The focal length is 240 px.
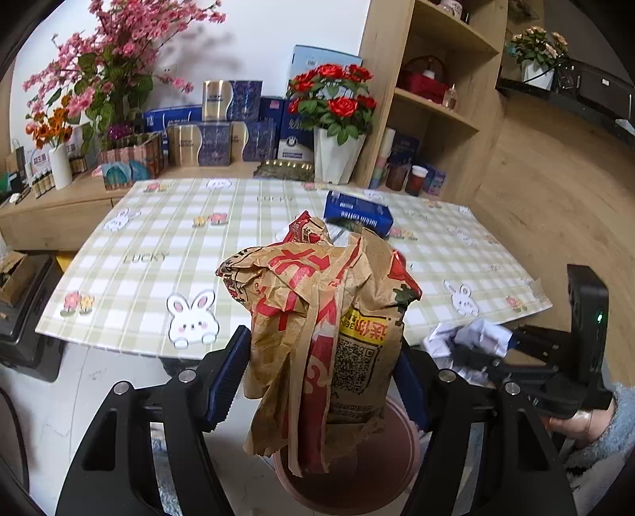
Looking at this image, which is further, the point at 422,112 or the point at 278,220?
the point at 422,112

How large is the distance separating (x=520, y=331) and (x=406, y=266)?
0.966ft

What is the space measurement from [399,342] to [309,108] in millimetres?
687

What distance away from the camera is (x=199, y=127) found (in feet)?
2.269

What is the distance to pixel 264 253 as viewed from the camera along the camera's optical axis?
118mm

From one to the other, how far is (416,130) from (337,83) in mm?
626

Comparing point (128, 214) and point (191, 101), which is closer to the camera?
point (128, 214)

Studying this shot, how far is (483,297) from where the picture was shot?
0.443 m

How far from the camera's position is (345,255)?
0.101 metres

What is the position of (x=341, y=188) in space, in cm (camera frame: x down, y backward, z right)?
(-23.2, -72.3, 7.8)

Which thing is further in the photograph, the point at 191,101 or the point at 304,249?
the point at 191,101

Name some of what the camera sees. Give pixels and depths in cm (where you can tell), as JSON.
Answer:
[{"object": "table", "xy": [159, 254], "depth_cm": 37.2}, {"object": "blue box", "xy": [357, 212], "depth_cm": 49.2}, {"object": "crumpled brown paper bag", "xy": [322, 318], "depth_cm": 8.5}, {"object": "brown round bin", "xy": [353, 476]}]

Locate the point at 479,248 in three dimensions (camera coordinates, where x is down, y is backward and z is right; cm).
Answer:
(-4.8, -62.3, 49.7)

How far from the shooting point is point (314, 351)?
0.277 feet

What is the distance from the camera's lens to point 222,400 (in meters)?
0.071

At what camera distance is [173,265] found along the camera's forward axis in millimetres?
361

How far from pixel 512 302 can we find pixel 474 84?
865mm

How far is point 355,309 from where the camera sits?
92 millimetres
